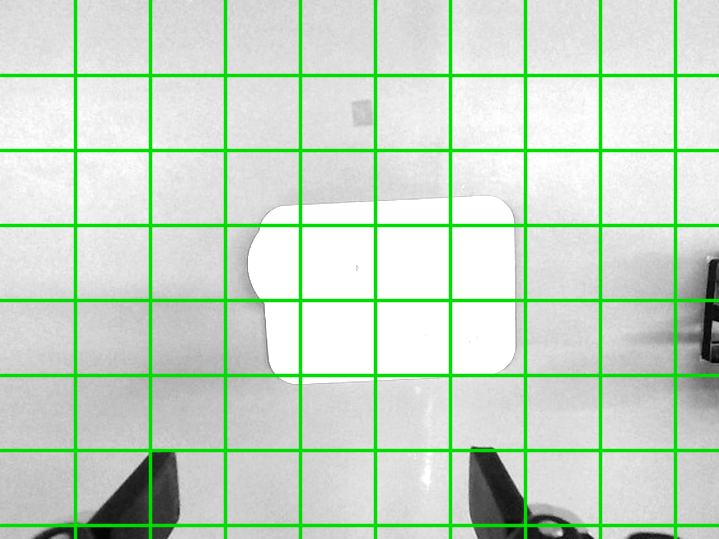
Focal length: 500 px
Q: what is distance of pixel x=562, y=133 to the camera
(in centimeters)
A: 59.0 cm.
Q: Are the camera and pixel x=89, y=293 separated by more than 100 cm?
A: No.
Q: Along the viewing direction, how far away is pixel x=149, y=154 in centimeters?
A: 59.0 cm.
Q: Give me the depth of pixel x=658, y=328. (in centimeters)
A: 62.2 cm.
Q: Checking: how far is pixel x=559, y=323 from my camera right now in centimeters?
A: 62.0 cm.
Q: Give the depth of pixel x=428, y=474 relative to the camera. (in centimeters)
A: 64.4 cm.
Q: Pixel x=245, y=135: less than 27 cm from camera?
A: No.
